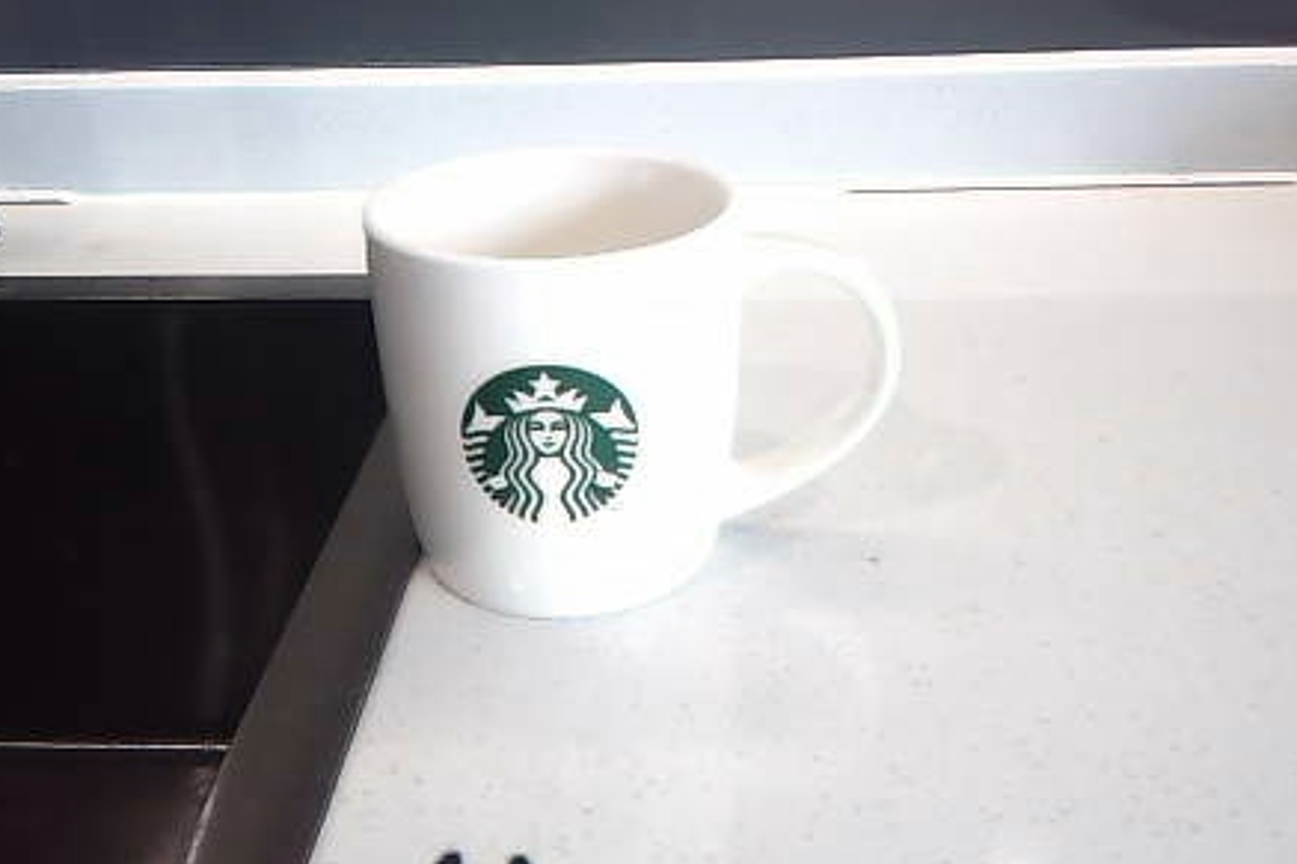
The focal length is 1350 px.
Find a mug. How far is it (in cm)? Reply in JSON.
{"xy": [556, 289], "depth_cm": 27.6}
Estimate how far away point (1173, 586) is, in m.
0.319
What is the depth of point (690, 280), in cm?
28.7
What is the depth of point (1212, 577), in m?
0.320
